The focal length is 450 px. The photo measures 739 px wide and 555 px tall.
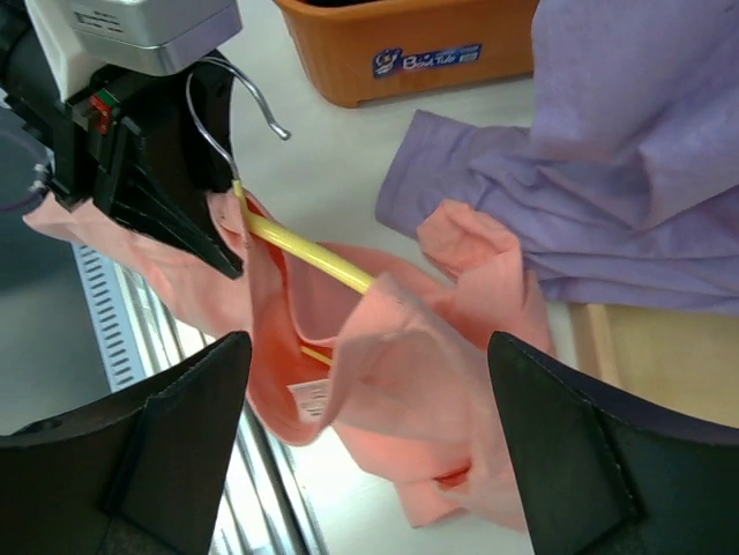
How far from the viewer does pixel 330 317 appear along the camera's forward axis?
26.9cm

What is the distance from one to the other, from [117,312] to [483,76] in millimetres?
511

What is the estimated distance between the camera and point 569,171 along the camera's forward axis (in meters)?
0.40

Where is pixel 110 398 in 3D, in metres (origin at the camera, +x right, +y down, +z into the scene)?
(-0.054, 0.024, 0.091)

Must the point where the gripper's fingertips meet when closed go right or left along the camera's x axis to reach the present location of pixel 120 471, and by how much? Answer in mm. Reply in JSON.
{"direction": "left", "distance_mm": 40}

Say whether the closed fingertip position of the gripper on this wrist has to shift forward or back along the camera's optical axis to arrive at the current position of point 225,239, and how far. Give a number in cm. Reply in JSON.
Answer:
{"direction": "forward", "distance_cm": 9.4}

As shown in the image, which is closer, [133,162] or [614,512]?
[614,512]

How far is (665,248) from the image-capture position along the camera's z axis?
376mm

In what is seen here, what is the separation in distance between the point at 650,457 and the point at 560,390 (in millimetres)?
31

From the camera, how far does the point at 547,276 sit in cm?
45.8

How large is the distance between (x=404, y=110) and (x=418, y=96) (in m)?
0.03

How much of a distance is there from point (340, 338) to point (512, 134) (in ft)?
1.22

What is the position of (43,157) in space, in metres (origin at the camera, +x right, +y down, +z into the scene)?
(-0.428, -0.161, 0.578)

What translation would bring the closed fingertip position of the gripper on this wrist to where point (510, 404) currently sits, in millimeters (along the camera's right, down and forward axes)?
(40, 15, -23)

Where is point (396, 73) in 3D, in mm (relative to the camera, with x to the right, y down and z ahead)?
(25, -233, 503)

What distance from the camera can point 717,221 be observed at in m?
0.33

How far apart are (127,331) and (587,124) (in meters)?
0.50

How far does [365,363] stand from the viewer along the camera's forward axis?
0.24 meters

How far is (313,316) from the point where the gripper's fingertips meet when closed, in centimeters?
11.8

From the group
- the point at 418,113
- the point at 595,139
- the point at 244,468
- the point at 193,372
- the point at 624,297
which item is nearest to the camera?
the point at 193,372

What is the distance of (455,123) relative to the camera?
21.64 inches

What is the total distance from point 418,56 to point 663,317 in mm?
381

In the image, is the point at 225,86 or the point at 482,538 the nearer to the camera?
the point at 225,86

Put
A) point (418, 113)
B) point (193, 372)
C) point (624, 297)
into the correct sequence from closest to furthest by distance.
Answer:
point (193, 372) < point (624, 297) < point (418, 113)

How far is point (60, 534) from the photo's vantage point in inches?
2.47

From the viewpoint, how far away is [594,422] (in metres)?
0.08

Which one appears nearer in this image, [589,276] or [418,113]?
[589,276]
